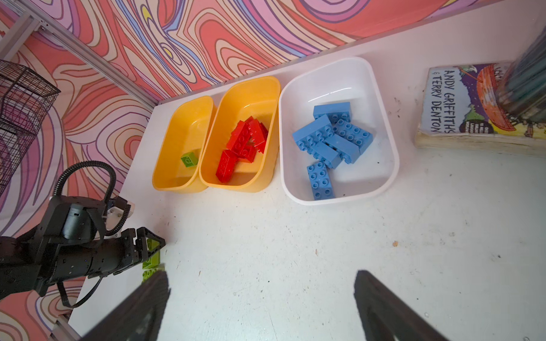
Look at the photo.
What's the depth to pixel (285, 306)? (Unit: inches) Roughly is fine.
Roughly 13in from the viewpoint.
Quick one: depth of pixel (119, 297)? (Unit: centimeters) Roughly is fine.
Estimated at 49cm.
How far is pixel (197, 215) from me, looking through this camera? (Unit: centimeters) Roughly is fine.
Depth: 47cm.
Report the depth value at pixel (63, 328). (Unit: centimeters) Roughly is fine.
Depth: 53cm.
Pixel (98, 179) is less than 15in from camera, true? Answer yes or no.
No.
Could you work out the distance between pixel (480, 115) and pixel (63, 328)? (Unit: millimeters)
Around 1019mm.
